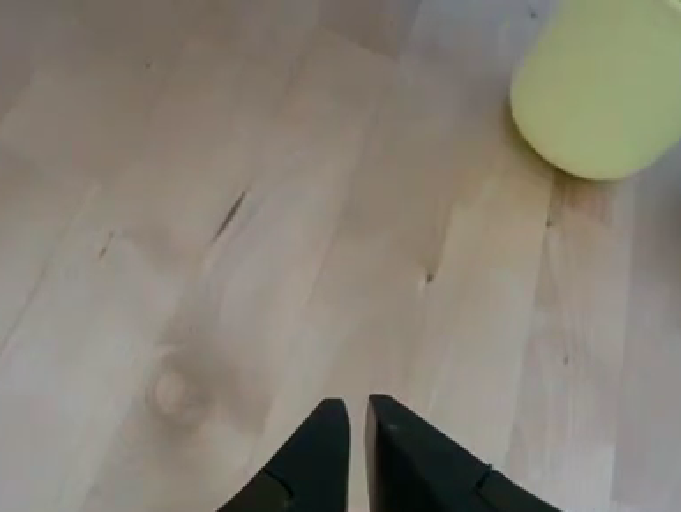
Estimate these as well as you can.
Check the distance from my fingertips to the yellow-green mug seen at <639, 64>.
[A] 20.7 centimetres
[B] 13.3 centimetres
[A]

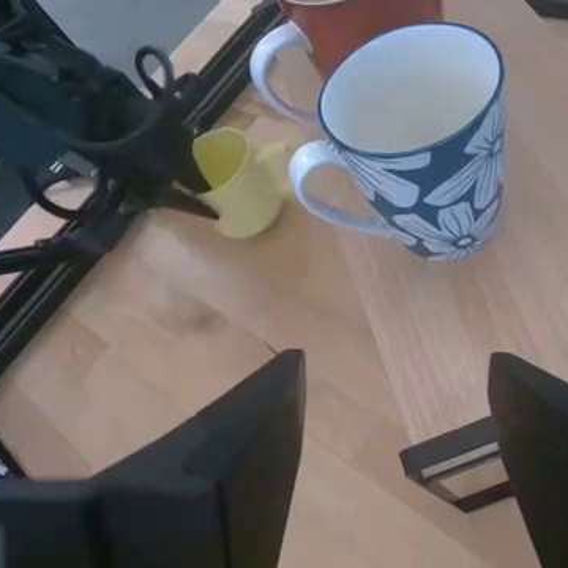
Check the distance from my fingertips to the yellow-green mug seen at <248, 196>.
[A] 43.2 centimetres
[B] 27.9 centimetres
[A]

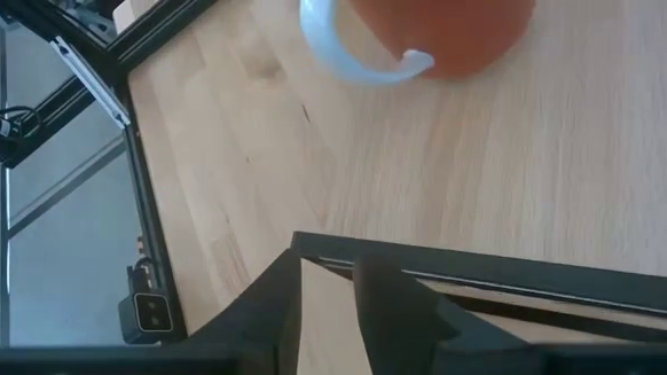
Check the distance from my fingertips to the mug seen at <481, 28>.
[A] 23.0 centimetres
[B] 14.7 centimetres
[B]

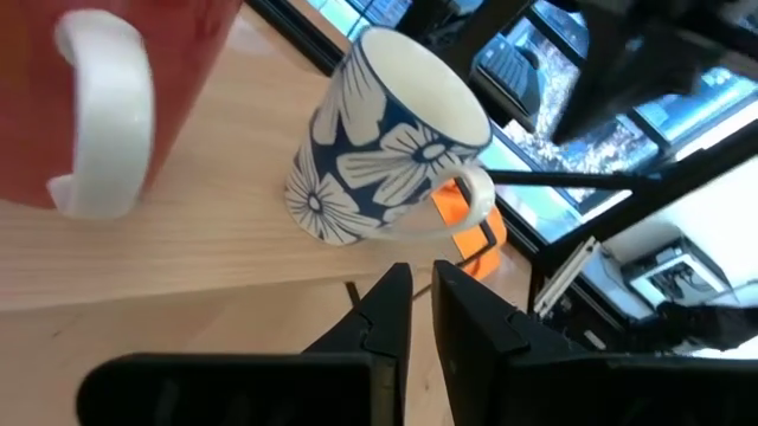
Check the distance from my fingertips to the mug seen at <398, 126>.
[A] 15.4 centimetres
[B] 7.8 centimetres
[B]

